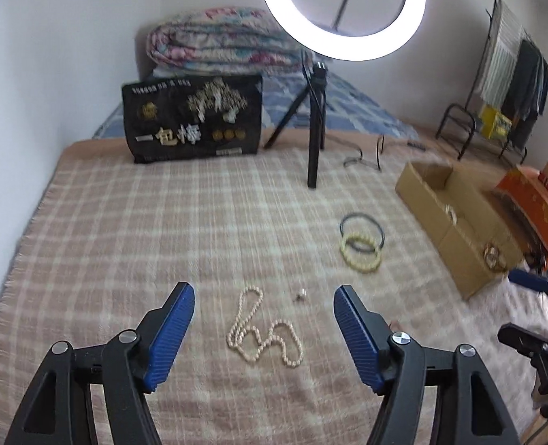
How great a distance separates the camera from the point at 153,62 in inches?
36.10

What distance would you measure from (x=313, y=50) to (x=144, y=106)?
0.917 ft

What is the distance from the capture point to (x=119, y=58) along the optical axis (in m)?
0.585

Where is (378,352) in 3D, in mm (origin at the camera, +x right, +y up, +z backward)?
(34, -42, -68)

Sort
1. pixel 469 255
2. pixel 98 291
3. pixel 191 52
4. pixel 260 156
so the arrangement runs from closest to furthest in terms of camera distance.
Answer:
1. pixel 98 291
2. pixel 469 255
3. pixel 260 156
4. pixel 191 52

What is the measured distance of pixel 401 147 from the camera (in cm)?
59.0

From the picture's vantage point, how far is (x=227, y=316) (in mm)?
237

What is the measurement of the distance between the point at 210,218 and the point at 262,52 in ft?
3.084

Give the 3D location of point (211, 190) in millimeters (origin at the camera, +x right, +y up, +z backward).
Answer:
(-95, 49, -369)

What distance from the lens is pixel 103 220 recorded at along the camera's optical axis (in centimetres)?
29.2

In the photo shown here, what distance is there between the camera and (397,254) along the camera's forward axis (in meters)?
0.328

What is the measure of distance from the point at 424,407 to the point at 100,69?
0.957m

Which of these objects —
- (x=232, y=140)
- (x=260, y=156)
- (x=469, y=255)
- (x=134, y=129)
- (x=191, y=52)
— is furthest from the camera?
(x=191, y=52)

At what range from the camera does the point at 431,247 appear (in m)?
0.344

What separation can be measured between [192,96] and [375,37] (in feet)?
1.010

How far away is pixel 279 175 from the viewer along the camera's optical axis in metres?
0.419

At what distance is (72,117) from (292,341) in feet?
2.014

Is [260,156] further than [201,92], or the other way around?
[260,156]

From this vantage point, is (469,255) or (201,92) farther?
(201,92)

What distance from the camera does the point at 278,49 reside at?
2.955ft

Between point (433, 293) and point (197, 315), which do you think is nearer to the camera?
point (197, 315)

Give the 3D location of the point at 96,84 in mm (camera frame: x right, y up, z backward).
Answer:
(-480, 384, -476)

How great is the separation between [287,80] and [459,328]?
105.4cm
